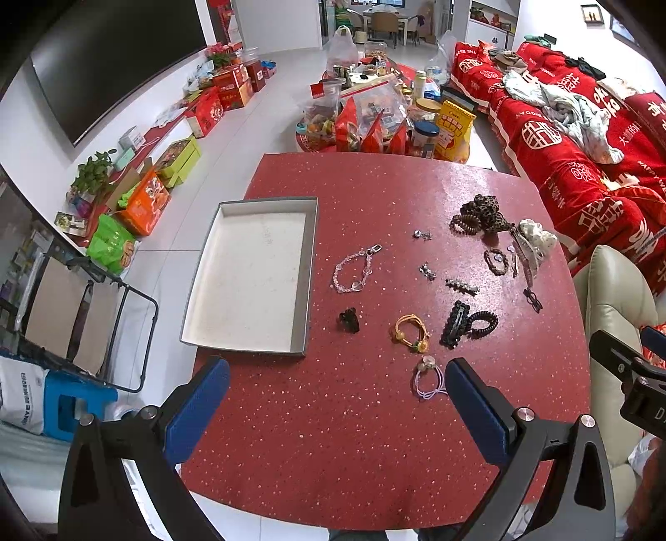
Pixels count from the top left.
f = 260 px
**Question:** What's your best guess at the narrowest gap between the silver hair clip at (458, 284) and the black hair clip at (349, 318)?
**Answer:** 16.6 centimetres.

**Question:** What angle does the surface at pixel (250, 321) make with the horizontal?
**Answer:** 1 deg.

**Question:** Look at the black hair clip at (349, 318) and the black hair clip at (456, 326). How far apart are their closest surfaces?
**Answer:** 12.8 centimetres.

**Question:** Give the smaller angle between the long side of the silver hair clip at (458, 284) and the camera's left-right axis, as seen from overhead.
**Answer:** 26 deg.

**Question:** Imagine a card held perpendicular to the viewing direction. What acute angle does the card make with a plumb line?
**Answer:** 60 deg.

